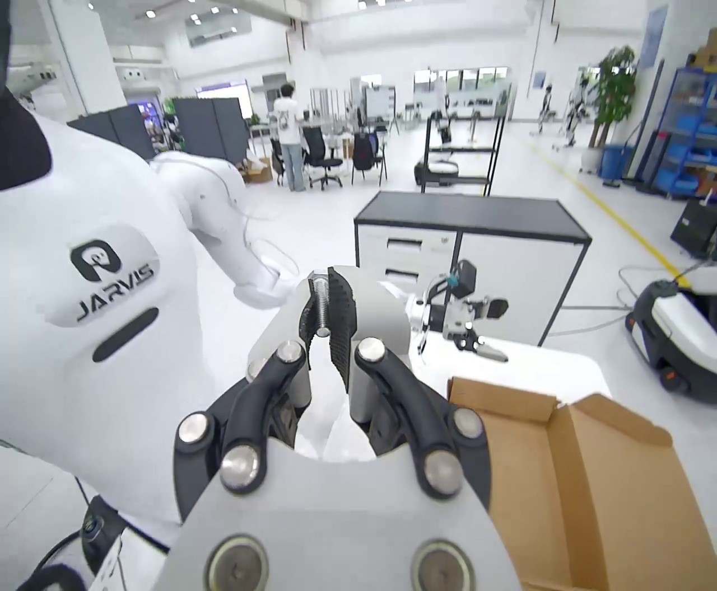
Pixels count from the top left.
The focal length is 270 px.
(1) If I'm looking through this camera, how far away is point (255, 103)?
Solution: approximately 18.1 feet
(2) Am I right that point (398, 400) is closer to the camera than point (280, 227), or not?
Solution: yes
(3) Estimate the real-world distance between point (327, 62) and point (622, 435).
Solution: approximately 23.0 feet
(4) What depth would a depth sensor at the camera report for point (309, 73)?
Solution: approximately 17.8 feet
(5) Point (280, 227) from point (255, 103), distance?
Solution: approximately 13.7 feet
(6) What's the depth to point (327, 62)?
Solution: approximately 17.7 feet
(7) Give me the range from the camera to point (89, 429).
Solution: approximately 0.8 feet
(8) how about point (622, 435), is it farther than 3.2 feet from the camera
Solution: no
